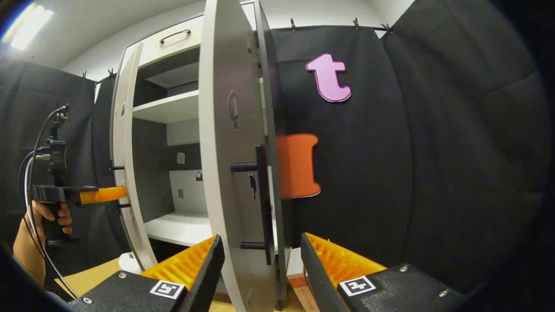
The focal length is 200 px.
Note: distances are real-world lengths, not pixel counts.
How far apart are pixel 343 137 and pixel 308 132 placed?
167 millimetres

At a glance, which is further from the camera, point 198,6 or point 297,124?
point 198,6

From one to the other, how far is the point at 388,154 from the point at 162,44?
3.581 feet

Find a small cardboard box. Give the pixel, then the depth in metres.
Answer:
(298,279), 0.415 metres

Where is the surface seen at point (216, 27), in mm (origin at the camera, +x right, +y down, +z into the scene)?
(-67, -168, 172)

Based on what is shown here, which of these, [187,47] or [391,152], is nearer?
[187,47]

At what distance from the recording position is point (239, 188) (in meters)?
0.224

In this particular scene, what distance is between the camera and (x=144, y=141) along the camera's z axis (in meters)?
0.649

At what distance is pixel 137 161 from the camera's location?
0.602m

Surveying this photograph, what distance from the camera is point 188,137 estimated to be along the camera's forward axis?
0.800 metres

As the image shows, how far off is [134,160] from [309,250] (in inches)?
28.28

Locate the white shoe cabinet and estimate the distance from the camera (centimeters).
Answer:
(172, 38), 47.6 centimeters

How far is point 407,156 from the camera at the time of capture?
0.834 meters

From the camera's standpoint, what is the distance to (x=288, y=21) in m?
1.070

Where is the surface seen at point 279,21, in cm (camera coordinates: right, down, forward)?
(4.1, -106.4, 106.8)

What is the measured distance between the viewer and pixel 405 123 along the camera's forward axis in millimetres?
842

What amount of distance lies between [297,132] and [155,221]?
2.499 feet

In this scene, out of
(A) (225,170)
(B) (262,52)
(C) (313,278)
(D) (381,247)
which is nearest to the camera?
(C) (313,278)

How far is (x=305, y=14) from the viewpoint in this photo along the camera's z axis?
1.149 metres
